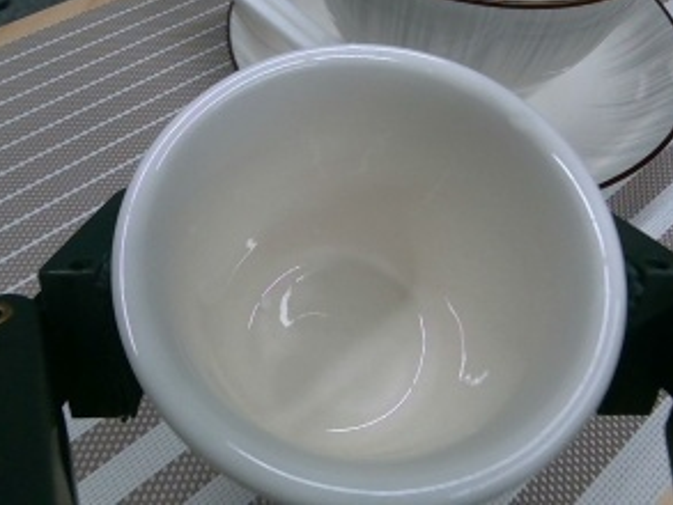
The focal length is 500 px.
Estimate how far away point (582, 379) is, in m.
0.068
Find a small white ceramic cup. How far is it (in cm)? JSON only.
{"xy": [370, 294], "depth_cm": 10.7}
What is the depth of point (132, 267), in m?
0.073
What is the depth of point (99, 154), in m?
0.203
